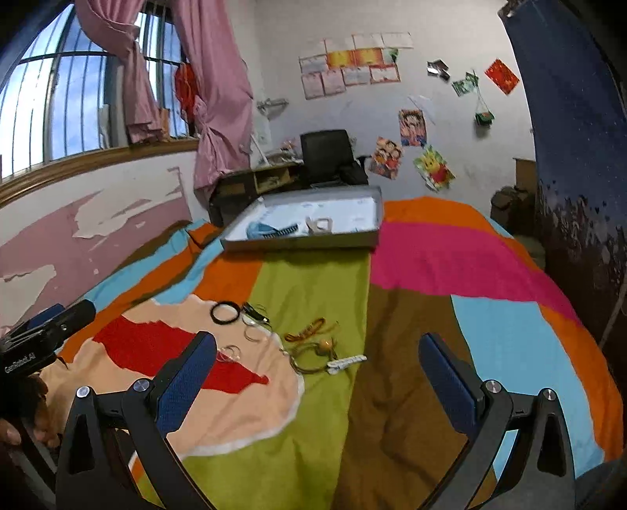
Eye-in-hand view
**I need to know which is nearer the camera, the spot at pixel column 231, row 98 or the spot at pixel column 433, row 245.**
The spot at pixel column 433, row 245.

**The spot at pixel column 231, row 98 to the spot at pixel column 371, row 347, how far?**
188.2 cm.

**Compared with the spot at pixel column 371, row 286, is the spot at pixel column 272, row 372 closer to the camera?**
Yep.

**Can you tell how far the spot at pixel column 266, row 466 is from the camera?**
15.7 cm.

**What's the range from the camera to the spot at pixel column 371, row 347?**
30.0 cm.

**Depth of the spot at pixel column 468, row 330 from the viewer?**
27.1 cm.

